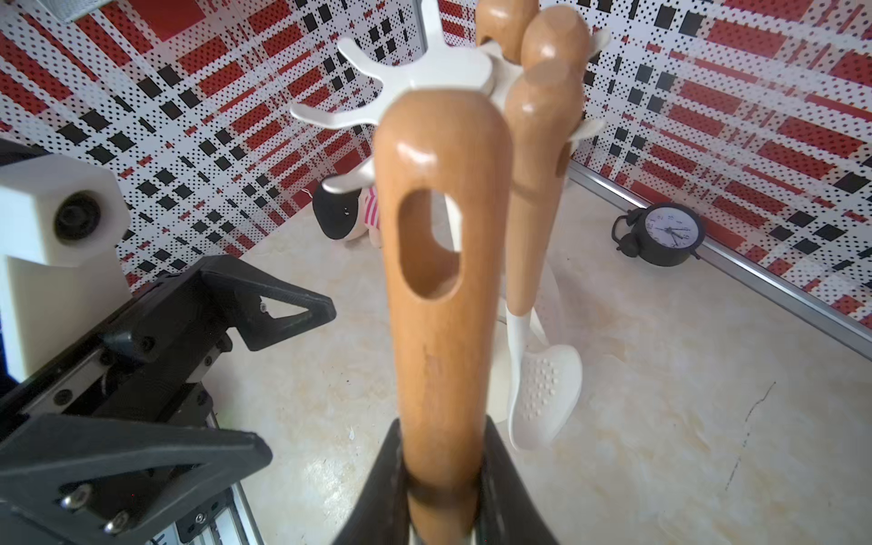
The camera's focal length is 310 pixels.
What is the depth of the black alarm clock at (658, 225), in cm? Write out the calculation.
Real span ~ 9.0 cm
Opposite edges: (658, 204), (658, 265)
Span in the image = 265 - 204 = 61 px
Distance from the camera = focal length * real span / span in the image = 310 * 9.0 / 61 = 45.7 cm
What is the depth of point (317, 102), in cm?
60.9
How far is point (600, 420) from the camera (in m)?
0.398
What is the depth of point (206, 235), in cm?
61.2
